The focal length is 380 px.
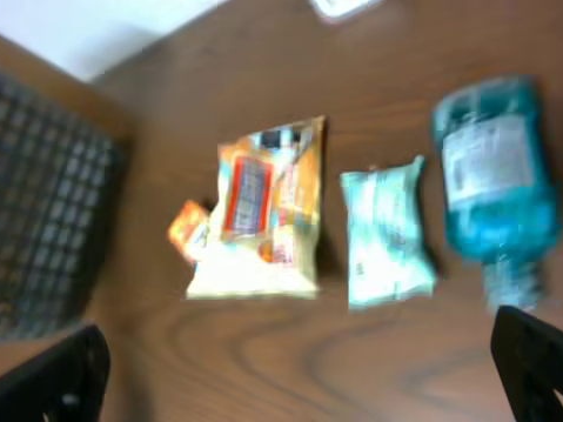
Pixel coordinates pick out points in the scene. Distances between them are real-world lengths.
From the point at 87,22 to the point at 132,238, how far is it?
0.505 m

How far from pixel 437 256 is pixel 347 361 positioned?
0.386 ft

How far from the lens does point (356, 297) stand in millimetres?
321

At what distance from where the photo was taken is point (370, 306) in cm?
32.9

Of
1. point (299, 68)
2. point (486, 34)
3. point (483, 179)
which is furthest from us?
point (299, 68)

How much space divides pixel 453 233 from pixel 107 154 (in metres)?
0.565

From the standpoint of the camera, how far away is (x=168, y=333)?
48.1cm

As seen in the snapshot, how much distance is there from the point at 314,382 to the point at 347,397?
0.112 ft

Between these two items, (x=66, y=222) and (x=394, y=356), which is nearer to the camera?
(x=394, y=356)

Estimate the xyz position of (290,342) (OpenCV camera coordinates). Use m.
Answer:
(0.009, 0.127, 0.367)

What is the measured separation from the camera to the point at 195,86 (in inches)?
24.83

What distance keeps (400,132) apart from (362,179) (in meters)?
0.066

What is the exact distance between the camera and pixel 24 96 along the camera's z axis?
1.767 feet

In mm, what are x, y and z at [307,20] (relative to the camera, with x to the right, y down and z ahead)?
(35, -255, 507)

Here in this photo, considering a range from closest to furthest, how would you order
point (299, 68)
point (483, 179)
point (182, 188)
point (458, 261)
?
point (483, 179) < point (458, 261) < point (299, 68) < point (182, 188)

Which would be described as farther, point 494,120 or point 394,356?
point 394,356

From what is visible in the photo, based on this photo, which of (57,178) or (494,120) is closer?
(494,120)

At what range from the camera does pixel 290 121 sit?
464mm

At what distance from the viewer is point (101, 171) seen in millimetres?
634

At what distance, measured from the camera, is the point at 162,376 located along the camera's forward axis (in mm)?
464

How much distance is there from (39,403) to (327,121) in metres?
0.394

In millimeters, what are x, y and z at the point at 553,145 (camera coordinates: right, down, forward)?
(205, -50, 280)

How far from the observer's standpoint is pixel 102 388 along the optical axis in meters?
0.093
